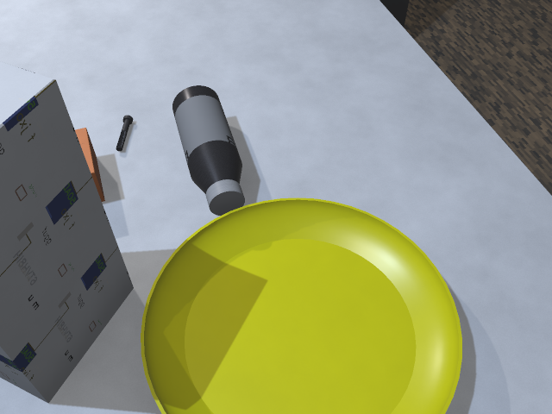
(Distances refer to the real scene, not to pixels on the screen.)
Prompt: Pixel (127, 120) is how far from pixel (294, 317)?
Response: Approx. 0.266 m

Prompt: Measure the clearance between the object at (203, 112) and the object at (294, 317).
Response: Approx. 0.008 m

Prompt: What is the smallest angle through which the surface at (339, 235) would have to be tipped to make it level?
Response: Approx. 28°

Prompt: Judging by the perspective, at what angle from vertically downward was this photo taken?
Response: Approx. 40°

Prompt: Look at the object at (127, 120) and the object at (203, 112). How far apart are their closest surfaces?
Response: Approx. 0.045 m

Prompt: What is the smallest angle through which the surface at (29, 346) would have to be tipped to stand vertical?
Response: Approx. 0°

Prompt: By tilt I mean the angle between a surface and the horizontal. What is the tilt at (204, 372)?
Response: Approx. 0°

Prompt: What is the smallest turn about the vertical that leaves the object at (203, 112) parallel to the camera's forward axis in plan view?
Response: Approx. 16°

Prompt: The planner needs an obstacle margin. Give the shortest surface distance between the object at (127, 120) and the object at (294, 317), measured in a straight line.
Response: Approx. 0.139 m

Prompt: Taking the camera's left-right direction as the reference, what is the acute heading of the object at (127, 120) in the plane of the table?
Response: Approx. 88°

